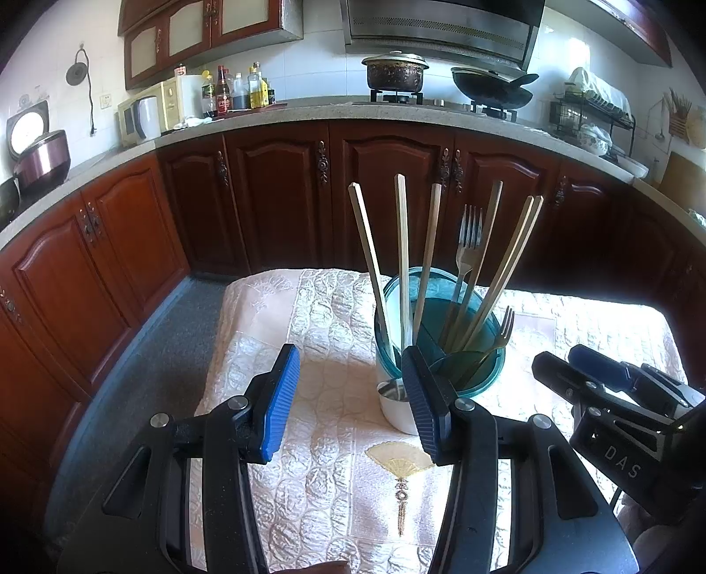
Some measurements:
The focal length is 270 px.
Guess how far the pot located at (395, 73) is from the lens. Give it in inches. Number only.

28.7

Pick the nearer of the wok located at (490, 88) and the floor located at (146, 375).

wok

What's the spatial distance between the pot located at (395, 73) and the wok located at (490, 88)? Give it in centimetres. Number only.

35.1

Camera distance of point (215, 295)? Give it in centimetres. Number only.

123.8

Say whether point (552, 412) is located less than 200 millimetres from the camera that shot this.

no

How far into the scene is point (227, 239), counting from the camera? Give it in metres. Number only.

1.103

